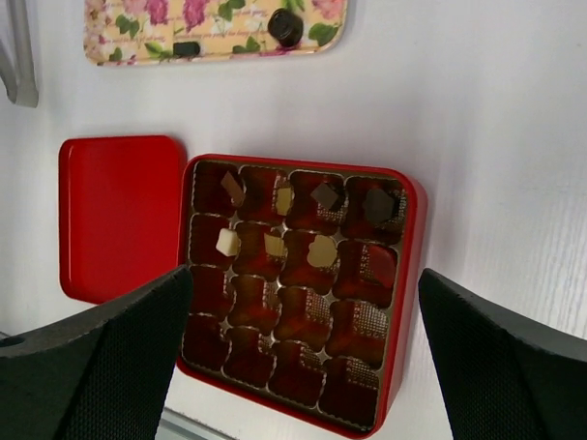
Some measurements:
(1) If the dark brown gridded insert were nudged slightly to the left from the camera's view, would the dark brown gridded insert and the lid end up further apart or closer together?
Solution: closer together
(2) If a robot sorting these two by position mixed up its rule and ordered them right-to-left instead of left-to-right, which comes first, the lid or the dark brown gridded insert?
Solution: the dark brown gridded insert
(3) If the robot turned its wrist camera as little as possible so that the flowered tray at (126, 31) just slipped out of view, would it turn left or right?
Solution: right
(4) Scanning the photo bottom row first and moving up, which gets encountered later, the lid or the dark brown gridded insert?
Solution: the lid
